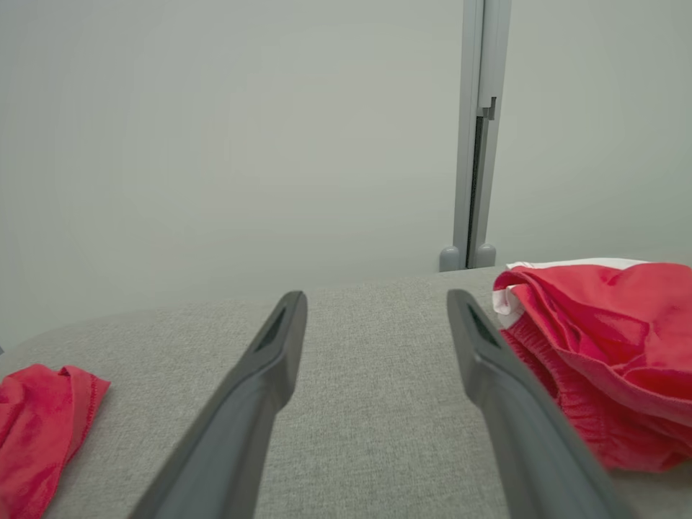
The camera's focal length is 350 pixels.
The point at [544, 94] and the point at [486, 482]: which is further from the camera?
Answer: the point at [544, 94]
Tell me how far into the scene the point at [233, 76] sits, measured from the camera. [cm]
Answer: around 54.8 cm
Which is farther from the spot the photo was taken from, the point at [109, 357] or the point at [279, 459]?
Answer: the point at [109, 357]
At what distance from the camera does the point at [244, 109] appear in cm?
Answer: around 56.8 cm
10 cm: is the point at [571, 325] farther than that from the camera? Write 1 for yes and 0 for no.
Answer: 1
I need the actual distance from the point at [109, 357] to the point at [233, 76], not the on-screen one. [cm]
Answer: around 42.7 cm
